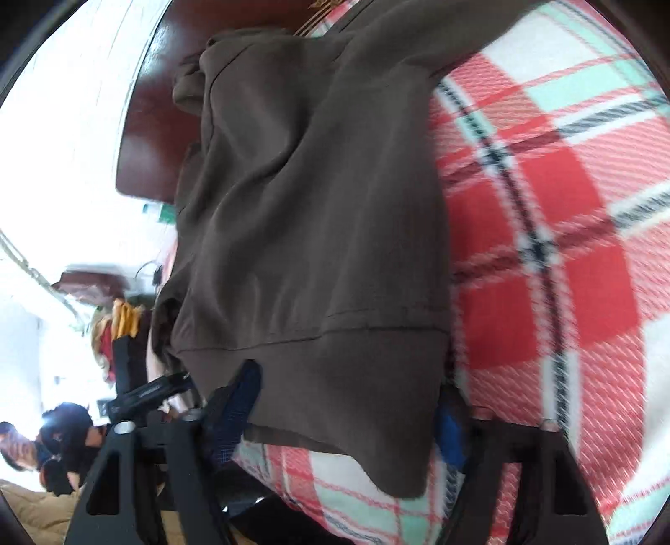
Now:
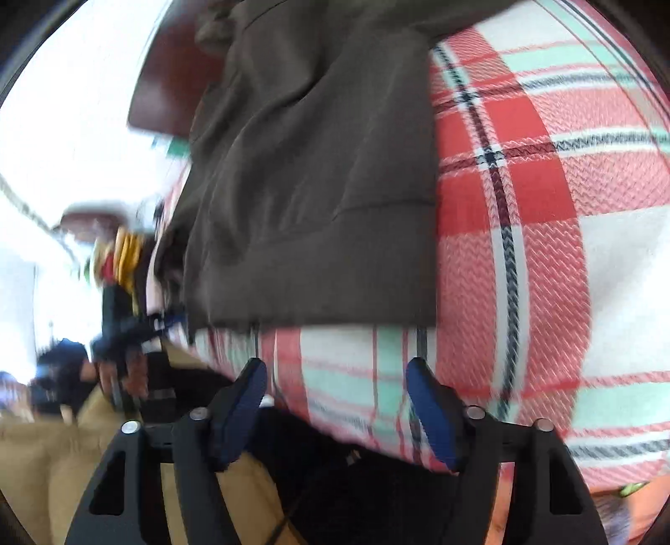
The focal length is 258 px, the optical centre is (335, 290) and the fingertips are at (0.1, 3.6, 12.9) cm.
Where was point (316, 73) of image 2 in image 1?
[296, 136]
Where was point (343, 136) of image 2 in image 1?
[333, 221]
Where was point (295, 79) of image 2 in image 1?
[272, 145]
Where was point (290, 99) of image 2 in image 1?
[270, 169]
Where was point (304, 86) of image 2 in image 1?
[283, 153]
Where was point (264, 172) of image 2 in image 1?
[247, 258]
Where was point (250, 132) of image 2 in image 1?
[224, 214]
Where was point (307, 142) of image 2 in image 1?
[290, 227]
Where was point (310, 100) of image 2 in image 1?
[287, 174]
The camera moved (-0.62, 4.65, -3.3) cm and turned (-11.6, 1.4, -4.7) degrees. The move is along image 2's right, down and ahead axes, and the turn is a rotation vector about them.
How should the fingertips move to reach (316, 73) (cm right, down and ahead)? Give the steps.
Same point in image 1: (296, 136)
Lens distortion: too large to triangulate
Depth ≈ 17.4 cm
Right of the camera ≈ -1.7 cm
Down from the camera ≈ -19.9 cm
From the fingertips = (right, down, depth) - fingertips = (-1.7, -19.9, 17.4) - (0.1, 3.6, 12.9) = (-1.8, -23.5, 4.5) cm
Is that point where the fingertips would close? no
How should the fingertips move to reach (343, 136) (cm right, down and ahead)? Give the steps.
Same point in image 1: (333, 221)
Lens distortion: too large to triangulate
Depth ≈ 16.8 cm
Right of the camera ≈ 0.6 cm
Down from the camera ≈ -11.5 cm
From the fingertips = (right, down, depth) - fingertips = (0.6, -11.5, 16.8) - (0.1, 3.6, 12.9) = (0.5, -15.1, 3.9) cm
Is that point where the fingertips would close? no
